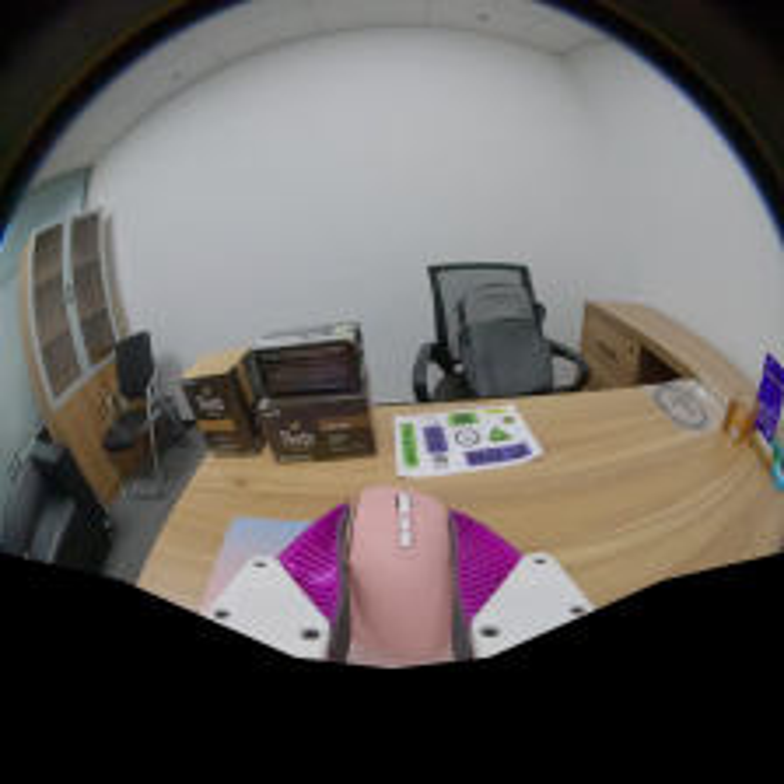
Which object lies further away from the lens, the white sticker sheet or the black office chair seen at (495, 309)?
the black office chair

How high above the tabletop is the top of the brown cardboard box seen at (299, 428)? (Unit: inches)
~3.9 inches

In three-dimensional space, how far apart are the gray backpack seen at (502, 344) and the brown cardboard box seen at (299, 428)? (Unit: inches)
~32.0 inches

